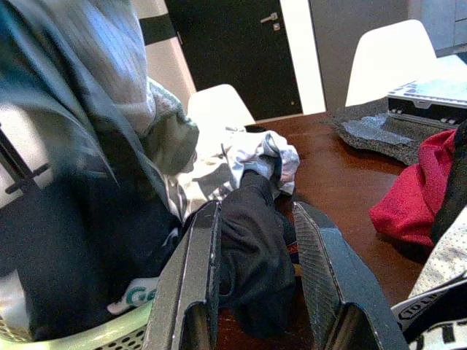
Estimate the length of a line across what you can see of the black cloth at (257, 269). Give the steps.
Real size ≈ 14.4 cm
Edges: (257, 336), (258, 175)
Apparent size = √((258 - 257)² + (336 - 175)²) = 161 px
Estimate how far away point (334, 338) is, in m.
0.070
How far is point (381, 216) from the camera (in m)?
0.278
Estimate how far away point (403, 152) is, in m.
0.391
